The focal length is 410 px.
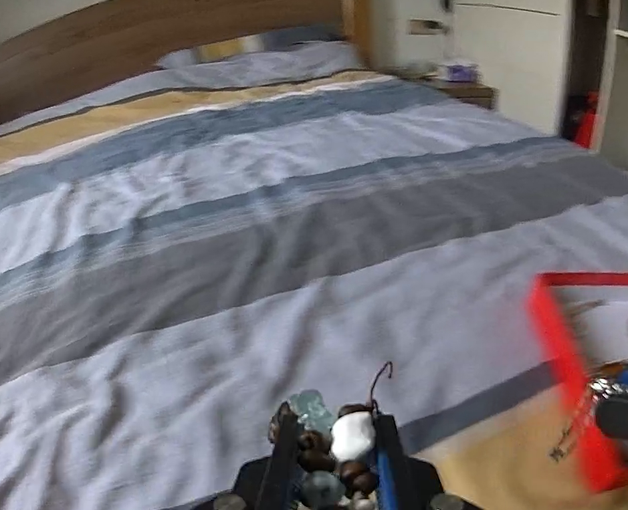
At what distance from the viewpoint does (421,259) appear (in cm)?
42.2

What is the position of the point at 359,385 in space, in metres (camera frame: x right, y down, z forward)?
(0.034, 0.098, 0.299)

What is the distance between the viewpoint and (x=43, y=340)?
14.26 inches

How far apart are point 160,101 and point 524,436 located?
131.5cm

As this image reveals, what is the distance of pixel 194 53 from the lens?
1.457 m

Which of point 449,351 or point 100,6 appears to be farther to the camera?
point 100,6

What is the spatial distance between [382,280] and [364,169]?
11.27 inches

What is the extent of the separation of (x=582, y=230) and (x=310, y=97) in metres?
0.886

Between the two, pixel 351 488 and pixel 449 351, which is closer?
pixel 351 488

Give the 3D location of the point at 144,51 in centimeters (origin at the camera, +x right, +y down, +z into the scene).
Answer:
(-68.5, -85.0, 142.7)

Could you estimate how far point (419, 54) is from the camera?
74.26 inches

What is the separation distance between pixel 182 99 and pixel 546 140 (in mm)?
1051

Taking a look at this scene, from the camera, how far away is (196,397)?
0.973 ft

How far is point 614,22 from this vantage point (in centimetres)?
101.8

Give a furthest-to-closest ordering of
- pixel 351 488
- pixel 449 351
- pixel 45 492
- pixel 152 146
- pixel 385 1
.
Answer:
1. pixel 385 1
2. pixel 152 146
3. pixel 449 351
4. pixel 45 492
5. pixel 351 488

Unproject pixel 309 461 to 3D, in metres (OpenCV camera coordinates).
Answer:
(-0.002, 0.054, 0.099)

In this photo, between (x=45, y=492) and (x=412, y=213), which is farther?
(x=412, y=213)

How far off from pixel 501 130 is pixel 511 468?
75.2 centimetres

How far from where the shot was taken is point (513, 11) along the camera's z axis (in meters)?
1.398

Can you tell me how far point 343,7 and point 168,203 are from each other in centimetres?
149.0

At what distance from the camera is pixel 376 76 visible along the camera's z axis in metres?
1.343

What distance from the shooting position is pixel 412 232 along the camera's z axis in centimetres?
46.3

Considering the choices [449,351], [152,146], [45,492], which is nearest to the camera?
[45,492]
